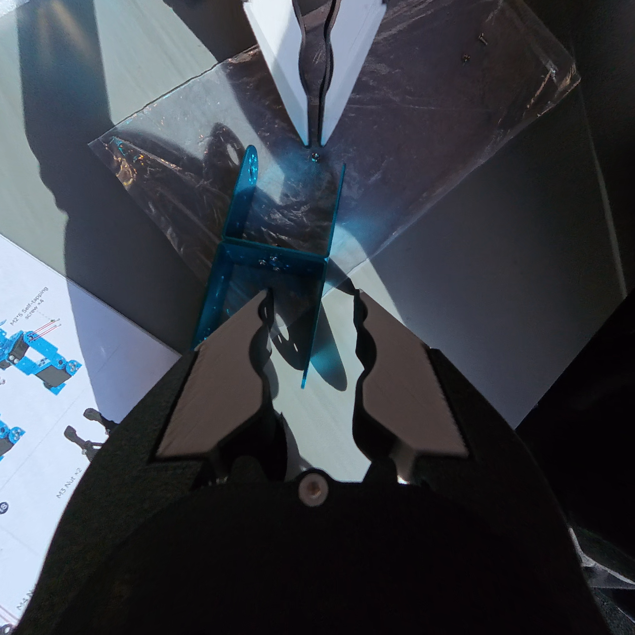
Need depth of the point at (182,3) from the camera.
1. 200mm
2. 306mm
1
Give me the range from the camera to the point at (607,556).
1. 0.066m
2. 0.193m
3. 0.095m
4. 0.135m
2
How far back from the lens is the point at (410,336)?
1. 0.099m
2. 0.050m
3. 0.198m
1
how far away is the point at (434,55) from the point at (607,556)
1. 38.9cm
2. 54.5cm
1
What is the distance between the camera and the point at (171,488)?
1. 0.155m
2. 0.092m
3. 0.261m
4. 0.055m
4
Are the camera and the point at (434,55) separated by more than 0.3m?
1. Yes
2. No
2
